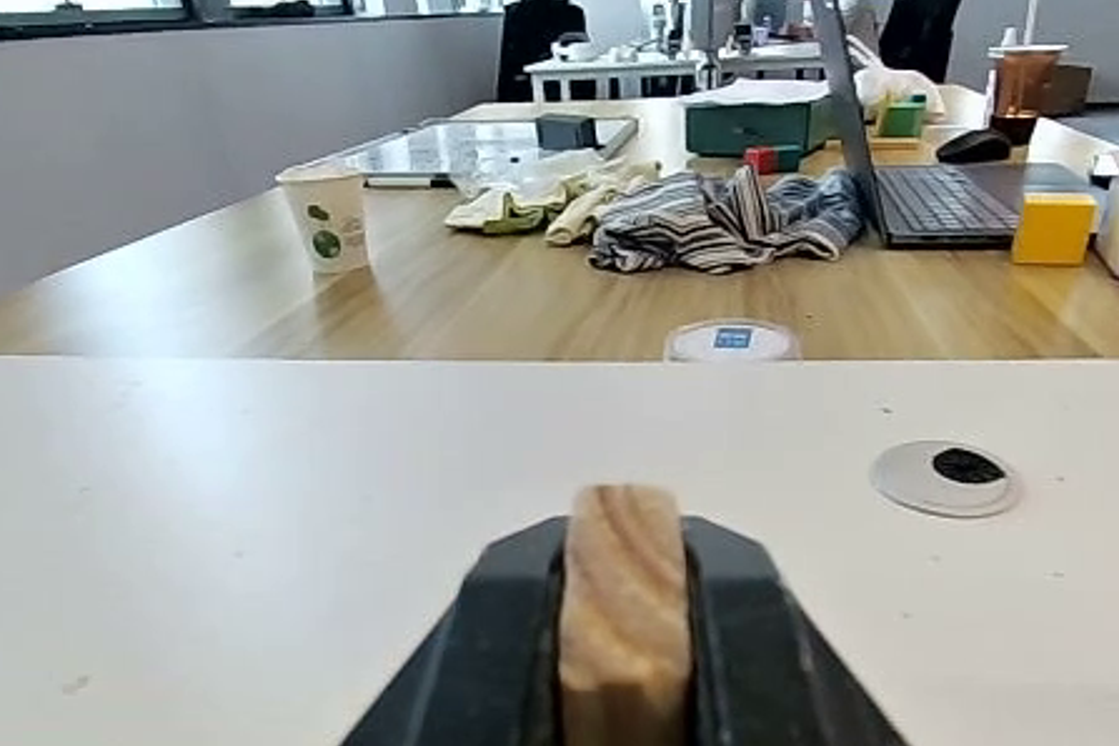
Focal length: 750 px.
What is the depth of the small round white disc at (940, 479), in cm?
26.9
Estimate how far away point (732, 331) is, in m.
0.455
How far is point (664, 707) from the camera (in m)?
0.067
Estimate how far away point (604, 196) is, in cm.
67.2
